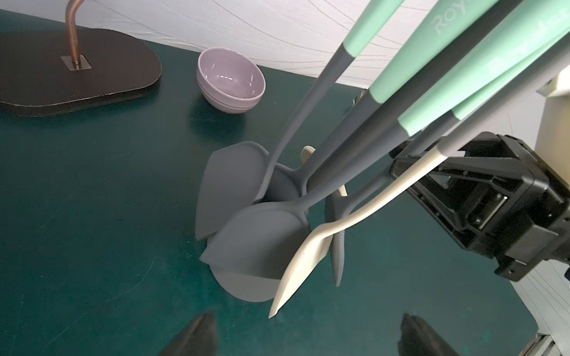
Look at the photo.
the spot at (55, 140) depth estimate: 13.5 inches
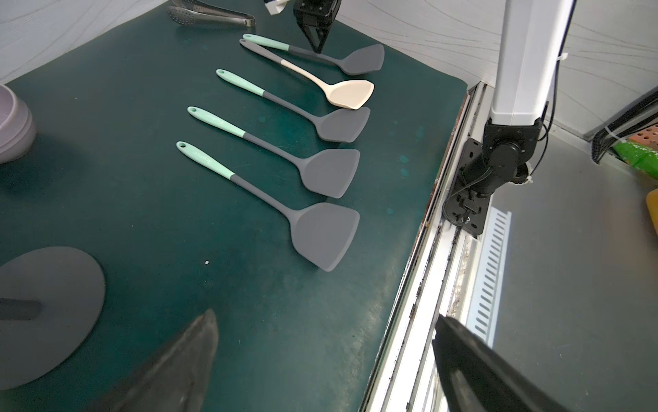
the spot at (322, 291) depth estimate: 12.8 inches
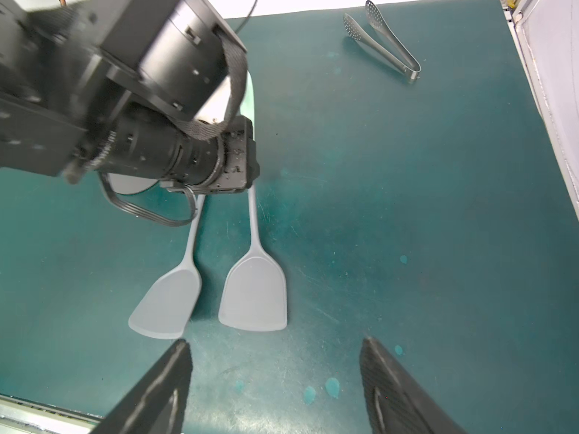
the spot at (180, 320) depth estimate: 12.3 inches
